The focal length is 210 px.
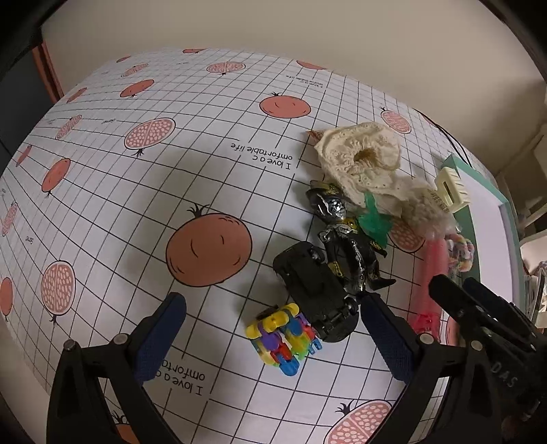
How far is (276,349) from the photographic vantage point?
109 mm

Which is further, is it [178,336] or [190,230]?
[190,230]

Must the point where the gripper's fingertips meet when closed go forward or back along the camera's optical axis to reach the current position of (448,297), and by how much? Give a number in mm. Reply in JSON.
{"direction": "back", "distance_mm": 32}

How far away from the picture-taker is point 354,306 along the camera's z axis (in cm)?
13.2

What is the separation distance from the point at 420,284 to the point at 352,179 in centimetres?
12.7

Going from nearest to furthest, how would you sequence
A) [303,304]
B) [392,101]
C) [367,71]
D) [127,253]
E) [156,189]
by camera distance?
1. [303,304]
2. [127,253]
3. [156,189]
4. [392,101]
5. [367,71]

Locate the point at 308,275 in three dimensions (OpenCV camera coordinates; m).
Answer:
(0.023, 0.026, 0.133)

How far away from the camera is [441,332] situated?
0.149 m

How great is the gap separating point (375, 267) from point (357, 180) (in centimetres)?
7.0

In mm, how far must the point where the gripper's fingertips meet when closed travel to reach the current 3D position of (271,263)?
34

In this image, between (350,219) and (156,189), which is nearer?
(350,219)

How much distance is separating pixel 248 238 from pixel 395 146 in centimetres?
16.2

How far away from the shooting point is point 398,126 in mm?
270

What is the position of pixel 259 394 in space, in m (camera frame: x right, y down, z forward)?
(-0.010, 0.117, 0.122)

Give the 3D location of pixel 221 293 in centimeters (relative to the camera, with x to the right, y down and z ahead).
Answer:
(-3.8, 4.3, 14.9)

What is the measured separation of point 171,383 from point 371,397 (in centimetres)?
16.2

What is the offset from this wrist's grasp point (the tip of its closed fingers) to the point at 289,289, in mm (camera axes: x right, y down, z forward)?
(11, 0, 1)

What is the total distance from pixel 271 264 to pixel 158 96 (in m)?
0.312

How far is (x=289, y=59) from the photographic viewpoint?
32.6 centimetres

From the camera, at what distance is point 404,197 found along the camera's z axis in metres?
0.154

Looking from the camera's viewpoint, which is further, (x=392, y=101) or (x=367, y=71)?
(x=367, y=71)

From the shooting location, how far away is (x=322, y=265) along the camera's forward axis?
0.140 metres

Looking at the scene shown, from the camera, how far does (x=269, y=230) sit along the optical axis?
0.568 ft

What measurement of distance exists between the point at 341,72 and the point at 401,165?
0.856 feet

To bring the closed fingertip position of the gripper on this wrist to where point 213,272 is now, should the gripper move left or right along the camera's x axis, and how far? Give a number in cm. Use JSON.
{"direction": "left", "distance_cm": 4.5}

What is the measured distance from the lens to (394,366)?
0.064m

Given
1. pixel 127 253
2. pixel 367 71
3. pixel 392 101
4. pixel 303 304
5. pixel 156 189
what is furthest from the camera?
pixel 367 71
